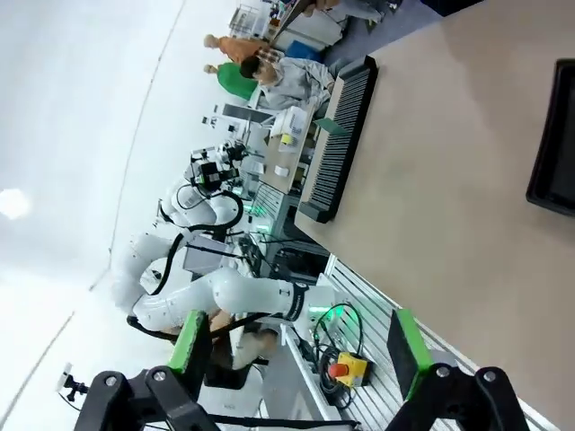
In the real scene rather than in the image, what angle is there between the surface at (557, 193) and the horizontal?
1°.

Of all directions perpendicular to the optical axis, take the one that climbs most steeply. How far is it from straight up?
16°.

